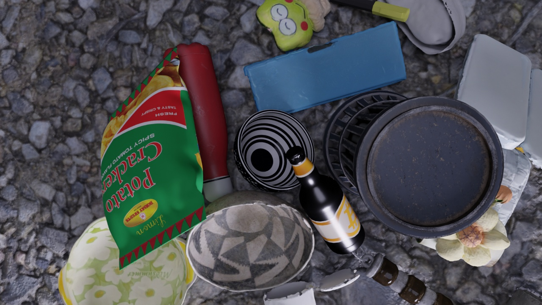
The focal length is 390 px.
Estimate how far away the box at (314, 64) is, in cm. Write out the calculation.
Edge pixels: (253, 94), (401, 49)
Actual size across the line of sight ≈ 23.9 cm
Size in the image = √((401 - 253)² + (94 - 49)²) = 155 px
Depth = focal length × actual size / size in the image = 390 × 23.9 / 155 = 60.1 cm
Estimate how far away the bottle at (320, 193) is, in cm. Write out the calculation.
Edge pixels: (291, 147), (352, 252)
Actual size across the line of sight ≈ 16.8 cm
Size in the image = √((352 - 291)² + (252 - 147)²) = 121 px
Depth = focal length × actual size / size in the image = 390 × 16.8 / 121 = 54.1 cm
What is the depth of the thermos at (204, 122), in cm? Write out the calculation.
Edge pixels: (191, 43), (223, 195)
Actual size across the line of sight ≈ 23.6 cm
Size in the image = √((223 - 191)² + (195 - 43)²) = 155 px
Depth = focal length × actual size / size in the image = 390 × 23.6 / 155 = 59.4 cm
